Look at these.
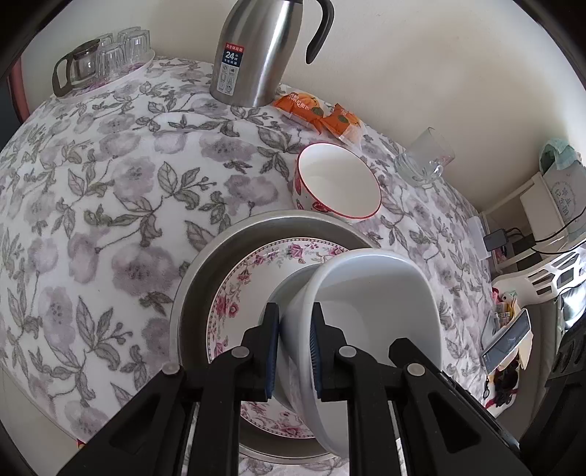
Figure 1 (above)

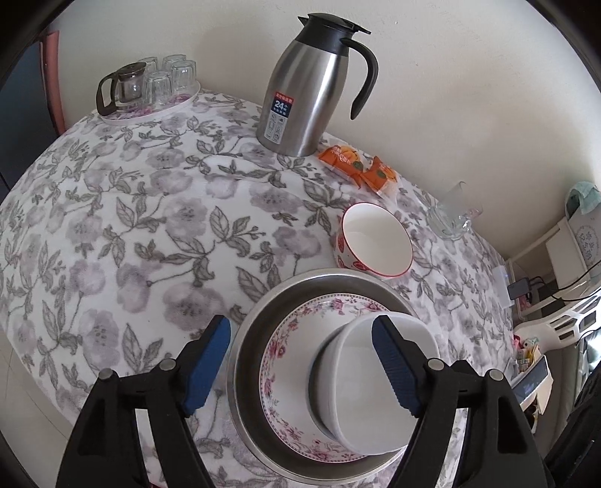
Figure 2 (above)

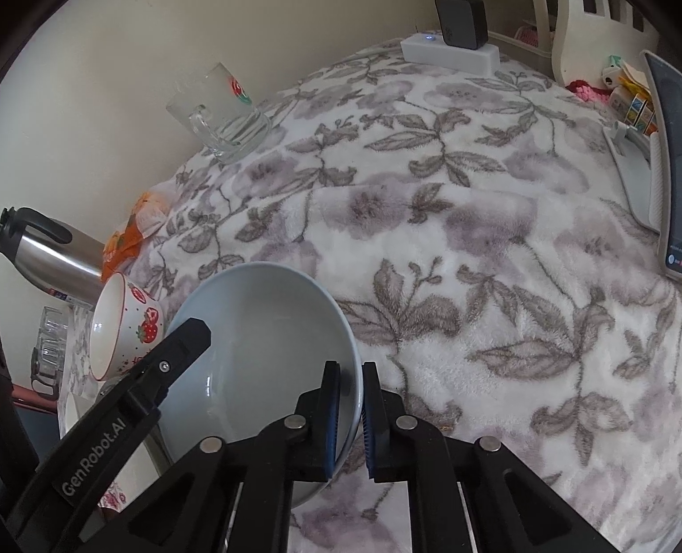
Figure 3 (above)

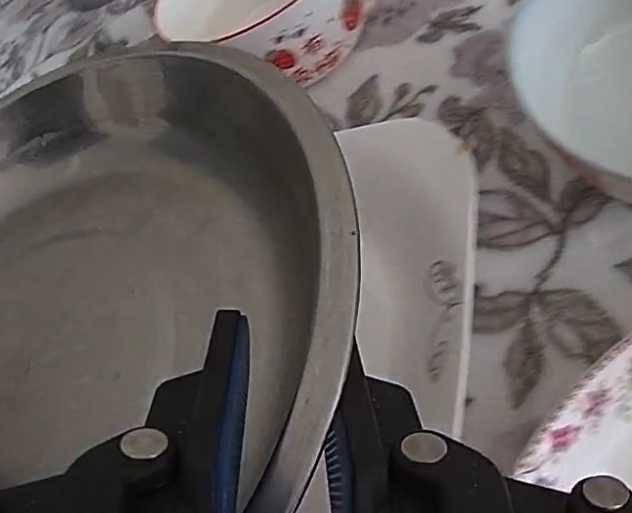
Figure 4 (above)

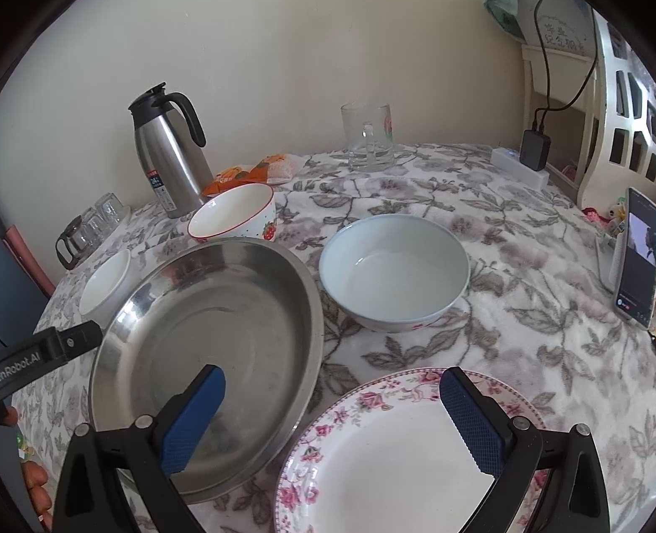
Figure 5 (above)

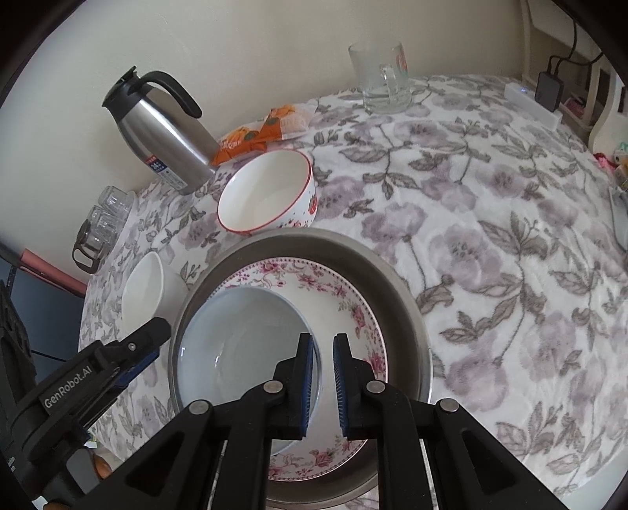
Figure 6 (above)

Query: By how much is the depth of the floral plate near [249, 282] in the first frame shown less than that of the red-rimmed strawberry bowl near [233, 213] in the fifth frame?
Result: 154 millimeters
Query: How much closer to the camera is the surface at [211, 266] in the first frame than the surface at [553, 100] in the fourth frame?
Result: 33 millimeters
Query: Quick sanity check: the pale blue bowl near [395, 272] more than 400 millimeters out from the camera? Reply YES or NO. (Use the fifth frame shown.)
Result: NO
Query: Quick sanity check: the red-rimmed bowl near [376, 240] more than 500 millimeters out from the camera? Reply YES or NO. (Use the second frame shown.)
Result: NO
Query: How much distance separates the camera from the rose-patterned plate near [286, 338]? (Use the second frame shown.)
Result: 218 millimeters
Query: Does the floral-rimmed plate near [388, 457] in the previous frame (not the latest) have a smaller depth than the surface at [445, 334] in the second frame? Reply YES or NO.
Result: YES
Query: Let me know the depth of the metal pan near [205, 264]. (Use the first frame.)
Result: 168 millimeters
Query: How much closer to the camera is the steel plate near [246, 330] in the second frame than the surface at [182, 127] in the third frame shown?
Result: 168 millimeters
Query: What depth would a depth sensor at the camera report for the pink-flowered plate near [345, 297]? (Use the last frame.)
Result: 176 millimeters
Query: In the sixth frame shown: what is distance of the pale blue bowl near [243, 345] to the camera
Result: 149 millimeters
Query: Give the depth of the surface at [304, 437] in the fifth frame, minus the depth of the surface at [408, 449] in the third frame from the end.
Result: 49 millimeters
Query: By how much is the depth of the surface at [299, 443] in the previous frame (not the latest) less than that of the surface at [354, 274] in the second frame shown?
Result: 125 millimeters
